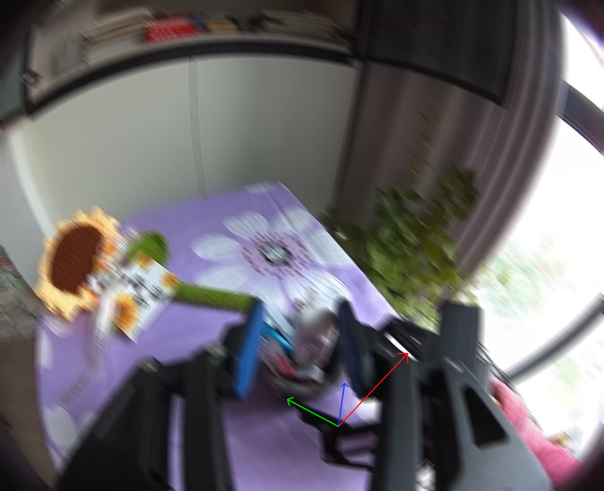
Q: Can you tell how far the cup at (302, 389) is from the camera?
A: Close to 14.5 centimeters.
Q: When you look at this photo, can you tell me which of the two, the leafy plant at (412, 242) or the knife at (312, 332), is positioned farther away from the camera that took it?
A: The leafy plant.
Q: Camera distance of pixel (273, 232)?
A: Its depth is about 40.7 centimeters.
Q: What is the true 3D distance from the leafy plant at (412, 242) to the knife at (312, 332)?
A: About 51.2 centimeters.
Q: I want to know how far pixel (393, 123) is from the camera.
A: Close to 65.1 centimeters.
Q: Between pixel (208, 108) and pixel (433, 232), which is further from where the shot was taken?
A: Pixel (433, 232) lies farther out.
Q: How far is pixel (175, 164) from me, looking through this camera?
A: It's 54.9 centimeters away.
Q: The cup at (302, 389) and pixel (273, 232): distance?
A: I get 29.7 centimeters.
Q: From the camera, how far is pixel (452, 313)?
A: Estimated at 10.8 centimeters.
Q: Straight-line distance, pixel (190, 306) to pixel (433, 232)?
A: Roughly 61.1 centimeters.
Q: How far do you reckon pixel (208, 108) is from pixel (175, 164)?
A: About 18.0 centimeters.
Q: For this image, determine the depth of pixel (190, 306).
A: It's 28.1 centimeters away.
